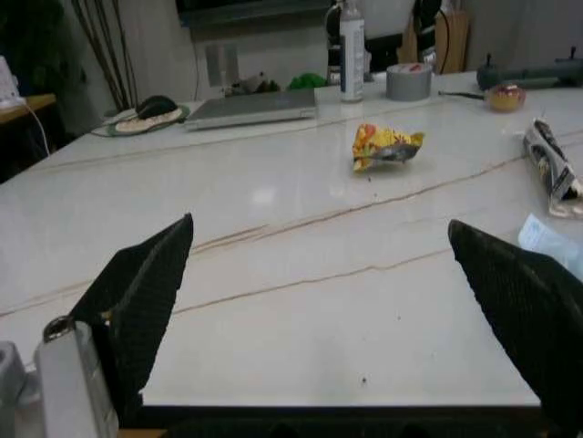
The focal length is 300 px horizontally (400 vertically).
How far does the camera sit from the yellow crumpled wrapper at (x=386, y=147)? Answer: Roughly 16.3 in from the viewpoint.
Next, the distance between the yellow crumpled wrapper at (x=386, y=147) and the surface at (x=269, y=36). Answer: Estimated: 87.2 in.
I want to know how far the surface at (x=103, y=293) is from the camera. Answer: About 3.0 in from the camera.
